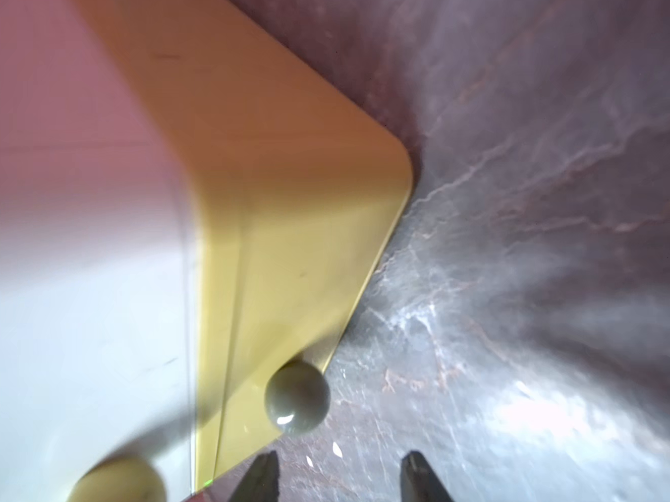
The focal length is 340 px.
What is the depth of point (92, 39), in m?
0.093
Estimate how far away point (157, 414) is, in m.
0.108
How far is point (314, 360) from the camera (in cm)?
16.2
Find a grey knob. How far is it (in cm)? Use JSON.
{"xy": [297, 390], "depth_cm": 13.8}
